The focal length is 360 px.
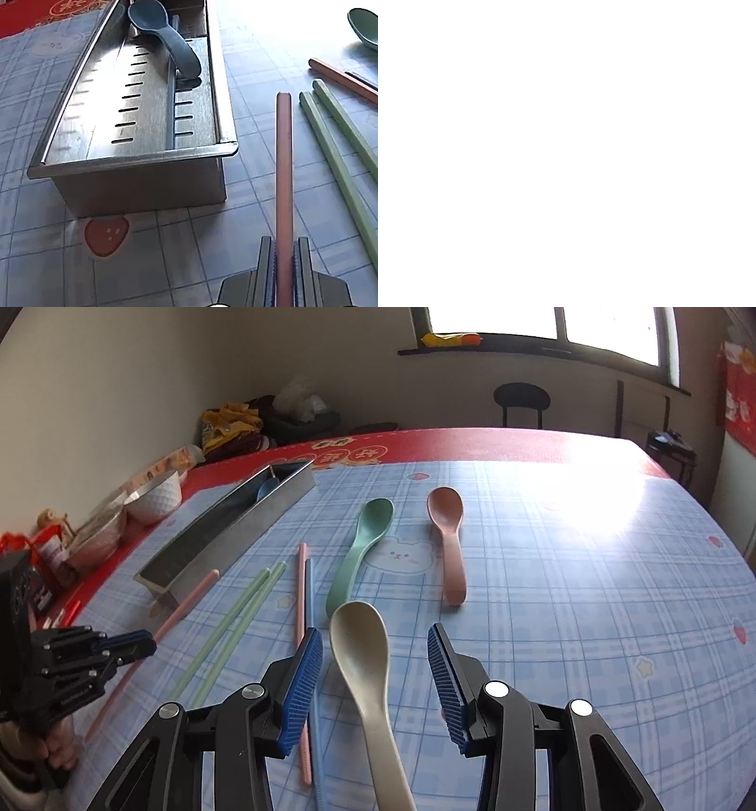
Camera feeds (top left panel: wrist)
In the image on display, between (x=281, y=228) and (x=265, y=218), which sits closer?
(x=281, y=228)

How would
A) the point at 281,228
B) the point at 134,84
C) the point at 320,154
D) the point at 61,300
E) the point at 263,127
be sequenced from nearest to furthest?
the point at 281,228, the point at 61,300, the point at 320,154, the point at 263,127, the point at 134,84

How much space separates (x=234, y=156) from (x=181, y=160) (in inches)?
2.33

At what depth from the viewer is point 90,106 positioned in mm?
230

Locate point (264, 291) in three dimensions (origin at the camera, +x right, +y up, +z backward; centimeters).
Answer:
(1.9, -3.6, -8.7)

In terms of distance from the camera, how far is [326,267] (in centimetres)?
13.9

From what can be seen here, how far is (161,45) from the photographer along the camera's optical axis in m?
0.307

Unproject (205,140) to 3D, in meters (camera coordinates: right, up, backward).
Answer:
(0.009, 0.008, -0.209)

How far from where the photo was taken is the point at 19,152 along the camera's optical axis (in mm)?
229

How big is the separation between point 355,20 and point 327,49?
43mm

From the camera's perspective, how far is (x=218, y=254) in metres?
0.154

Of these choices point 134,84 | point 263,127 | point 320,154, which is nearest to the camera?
point 320,154

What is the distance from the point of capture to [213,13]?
9.93 inches

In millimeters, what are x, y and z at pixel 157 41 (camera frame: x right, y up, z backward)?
(-32, 101, -314)

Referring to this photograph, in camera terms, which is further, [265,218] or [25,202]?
[25,202]

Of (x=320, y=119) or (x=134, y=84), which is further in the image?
(x=134, y=84)

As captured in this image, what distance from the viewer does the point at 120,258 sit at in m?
0.160

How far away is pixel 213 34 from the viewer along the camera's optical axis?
224 millimetres

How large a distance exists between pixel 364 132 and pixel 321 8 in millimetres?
207

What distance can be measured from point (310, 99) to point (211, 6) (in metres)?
0.114

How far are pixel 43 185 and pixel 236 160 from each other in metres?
0.117

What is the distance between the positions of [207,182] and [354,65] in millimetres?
170

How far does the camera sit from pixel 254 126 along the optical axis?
21.2 cm
